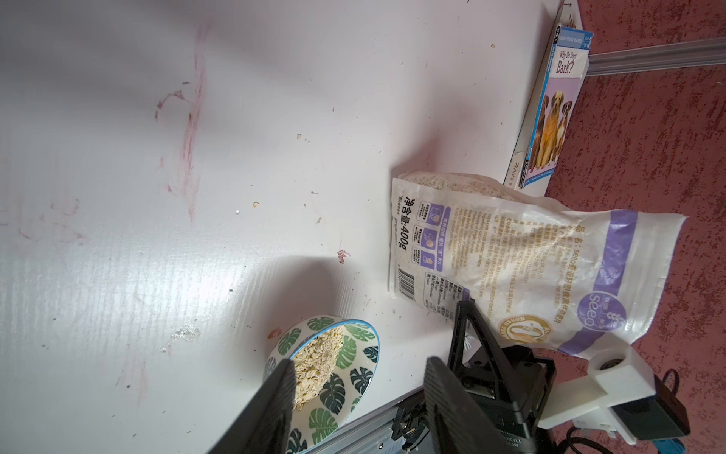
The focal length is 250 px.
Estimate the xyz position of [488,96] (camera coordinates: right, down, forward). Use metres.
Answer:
(0.179, -0.168, 0.353)

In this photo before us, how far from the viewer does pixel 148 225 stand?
0.510 feet

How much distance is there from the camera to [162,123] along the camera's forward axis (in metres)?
0.146

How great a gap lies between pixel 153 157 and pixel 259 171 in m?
0.061

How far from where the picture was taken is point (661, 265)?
0.504ft

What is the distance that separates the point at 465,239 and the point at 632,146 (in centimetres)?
64.5

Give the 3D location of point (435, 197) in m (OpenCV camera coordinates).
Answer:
(0.069, -0.024, 0.234)

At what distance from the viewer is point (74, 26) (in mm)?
118

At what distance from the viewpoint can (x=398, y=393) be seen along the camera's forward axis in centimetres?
43.4

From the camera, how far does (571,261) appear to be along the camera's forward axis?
17.6cm

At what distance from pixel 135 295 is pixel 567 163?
84.6 centimetres

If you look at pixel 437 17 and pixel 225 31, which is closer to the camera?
pixel 225 31

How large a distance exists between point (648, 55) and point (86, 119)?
0.910 metres

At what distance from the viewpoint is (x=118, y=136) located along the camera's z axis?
13.7 cm

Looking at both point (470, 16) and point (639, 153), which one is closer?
point (470, 16)

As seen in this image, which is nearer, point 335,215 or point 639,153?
point 335,215

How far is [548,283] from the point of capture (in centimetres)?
18.7

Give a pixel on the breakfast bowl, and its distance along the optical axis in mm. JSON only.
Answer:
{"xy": [356, 342], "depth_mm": 263}
